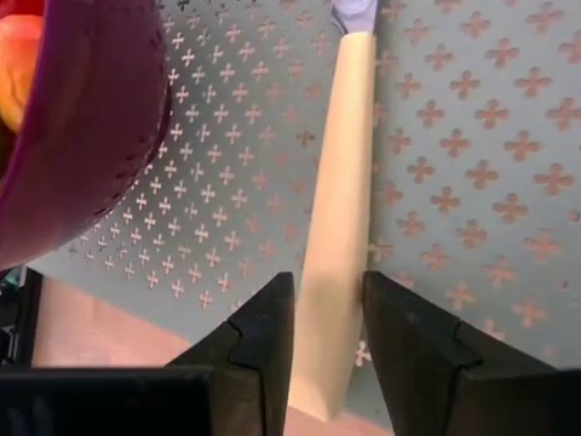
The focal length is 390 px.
I want the depth gap: how far behind the spot at (x=63, y=80) is the spot at (x=205, y=297)?
[A] 6 mm [B] 28 mm [C] 60 mm [D] 13 mm
-> C
Estimate the camera's range to the spot at (x=316, y=386).
[A] 110 mm [B] 53 mm [C] 228 mm [D] 471 mm
-> A
Depth of the spot at (x=500, y=291) from the viewer?
[A] 66 mm [B] 97 mm [C] 44 mm
-> B
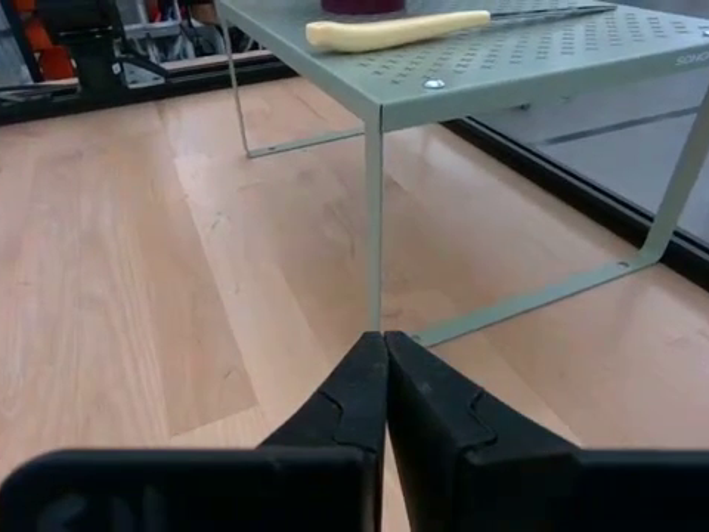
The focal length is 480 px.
Estimate the camera's range to the spot at (x=64, y=93).
[A] 320 mm [B] 633 mm
-> B
Depth of the spot at (x=529, y=342) from the viewer?
[A] 451 mm [B] 695 mm [C] 293 mm
-> C
